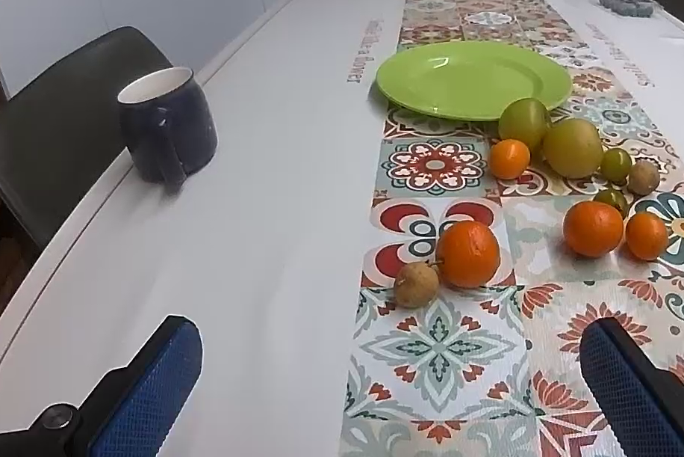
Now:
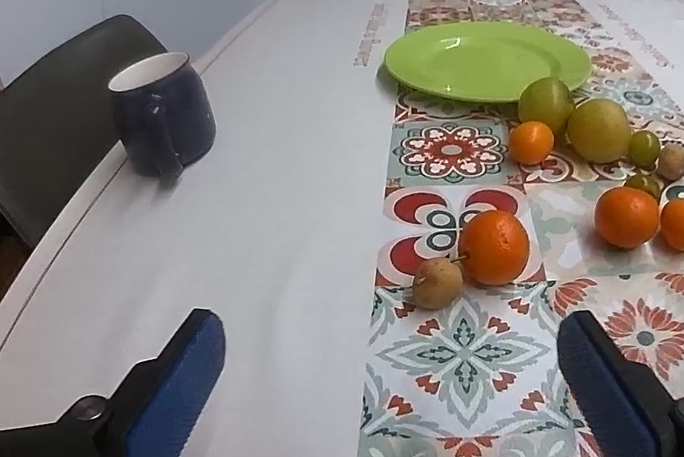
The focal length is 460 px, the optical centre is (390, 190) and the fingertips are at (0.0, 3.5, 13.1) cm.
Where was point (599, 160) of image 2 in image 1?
[573, 175]
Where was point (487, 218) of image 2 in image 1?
[463, 227]
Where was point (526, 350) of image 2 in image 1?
[495, 346]
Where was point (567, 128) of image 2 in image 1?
[543, 145]
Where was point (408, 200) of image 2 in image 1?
[394, 210]
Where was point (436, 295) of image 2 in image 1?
[415, 295]
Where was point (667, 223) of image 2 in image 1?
[632, 234]
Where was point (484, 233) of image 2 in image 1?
[458, 241]
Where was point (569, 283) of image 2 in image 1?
[537, 288]
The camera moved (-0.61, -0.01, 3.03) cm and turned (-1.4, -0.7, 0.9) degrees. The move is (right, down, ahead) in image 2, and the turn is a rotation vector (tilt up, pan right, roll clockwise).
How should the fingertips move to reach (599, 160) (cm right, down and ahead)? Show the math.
Match in image 1: (573, 175)
Lens distortion: too large to triangulate
Depth ≈ 32.5 cm
Right of the camera ≈ 16.0 cm
Down from the camera ≈ -2.3 cm
From the fingertips = (right, down, depth) − fingertips = (16.0, -2.3, 32.5) − (0.0, 3.5, 13.1) = (16.0, -5.8, 19.4) cm
Is that point where the fingertips would close? no
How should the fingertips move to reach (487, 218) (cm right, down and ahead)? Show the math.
Match in image 1: (463, 227)
Lens distortion: too large to triangulate
Depth ≈ 24.8 cm
Right of the camera = (x − centre x) × depth / focal length = (487 − 390) × 24.8 / 460 = 5.2 cm
Down from the camera = (y − centre y) × depth / focal length = (218 − 190) × 24.8 / 460 = 1.5 cm
From the fingertips = (right, down, depth) − fingertips = (5.2, 1.5, 24.8) − (0.0, 3.5, 13.1) = (5.2, -2.0, 11.7) cm
Is that point where the fingertips would close? no
